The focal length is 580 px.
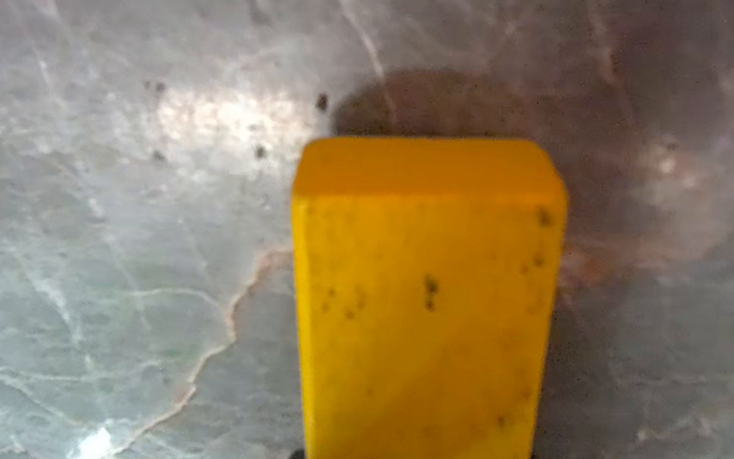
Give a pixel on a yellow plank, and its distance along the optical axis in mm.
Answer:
(426,352), 73 mm

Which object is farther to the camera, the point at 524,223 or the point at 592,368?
the point at 592,368

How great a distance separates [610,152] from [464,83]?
0.020m

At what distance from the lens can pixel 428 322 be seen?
70 millimetres

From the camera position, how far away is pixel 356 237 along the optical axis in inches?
2.59

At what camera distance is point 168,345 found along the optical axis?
98 millimetres

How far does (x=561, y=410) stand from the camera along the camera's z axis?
3.57 inches

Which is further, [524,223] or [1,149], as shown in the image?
[1,149]

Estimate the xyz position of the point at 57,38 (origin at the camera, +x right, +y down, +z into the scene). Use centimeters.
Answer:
(-3.9, -2.3, 7.5)

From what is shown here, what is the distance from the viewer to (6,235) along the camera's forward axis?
3.64 inches

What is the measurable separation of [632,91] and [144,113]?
0.062 metres

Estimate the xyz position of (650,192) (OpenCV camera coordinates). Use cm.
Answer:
(3.6, -0.5, 7.1)

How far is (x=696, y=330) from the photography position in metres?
0.080

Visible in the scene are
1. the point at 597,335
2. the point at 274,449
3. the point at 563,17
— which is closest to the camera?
the point at 563,17

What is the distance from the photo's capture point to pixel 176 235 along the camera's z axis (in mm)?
87

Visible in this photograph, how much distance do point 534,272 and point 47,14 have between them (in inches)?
2.65

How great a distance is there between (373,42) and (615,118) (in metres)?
0.031

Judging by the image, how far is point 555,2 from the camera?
0.062 metres
